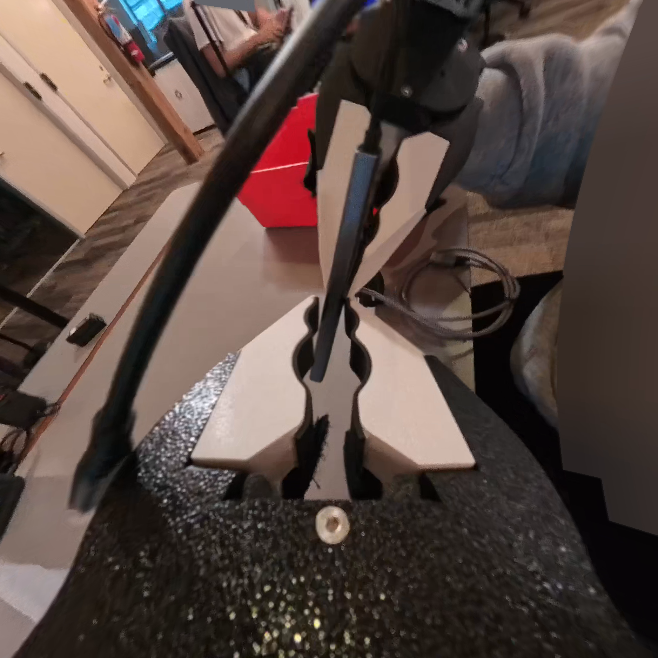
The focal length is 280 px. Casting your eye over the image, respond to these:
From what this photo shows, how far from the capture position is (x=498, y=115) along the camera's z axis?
22.2 centimetres

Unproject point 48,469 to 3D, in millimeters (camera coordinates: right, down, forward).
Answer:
(-371, 185, 375)

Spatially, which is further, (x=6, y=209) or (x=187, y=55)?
(x=6, y=209)

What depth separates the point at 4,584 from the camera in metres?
0.19

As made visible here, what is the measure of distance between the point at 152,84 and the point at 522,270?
375.6cm

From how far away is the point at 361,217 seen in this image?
4.34 inches

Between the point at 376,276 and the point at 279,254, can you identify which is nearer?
the point at 376,276

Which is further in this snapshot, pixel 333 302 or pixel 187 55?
pixel 187 55

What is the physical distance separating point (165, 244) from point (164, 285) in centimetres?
68.0

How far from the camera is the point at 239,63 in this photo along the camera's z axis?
1.64 metres

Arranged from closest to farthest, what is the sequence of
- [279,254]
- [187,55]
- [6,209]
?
[279,254]
[187,55]
[6,209]

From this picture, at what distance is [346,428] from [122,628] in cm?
22.3

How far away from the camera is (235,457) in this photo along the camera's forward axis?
64mm

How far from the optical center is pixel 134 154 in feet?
13.00

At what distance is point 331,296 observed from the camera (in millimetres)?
133

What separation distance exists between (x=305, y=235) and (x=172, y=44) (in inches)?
82.19

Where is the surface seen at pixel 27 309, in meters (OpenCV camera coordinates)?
(-1.677, -0.110, 1.577)

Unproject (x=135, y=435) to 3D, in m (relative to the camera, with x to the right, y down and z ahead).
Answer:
(-0.238, 0.130, 0.348)

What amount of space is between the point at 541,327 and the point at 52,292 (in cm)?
387.9

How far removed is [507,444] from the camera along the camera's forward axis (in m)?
0.07

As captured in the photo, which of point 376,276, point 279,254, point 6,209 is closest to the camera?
point 376,276

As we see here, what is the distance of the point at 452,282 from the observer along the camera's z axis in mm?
291
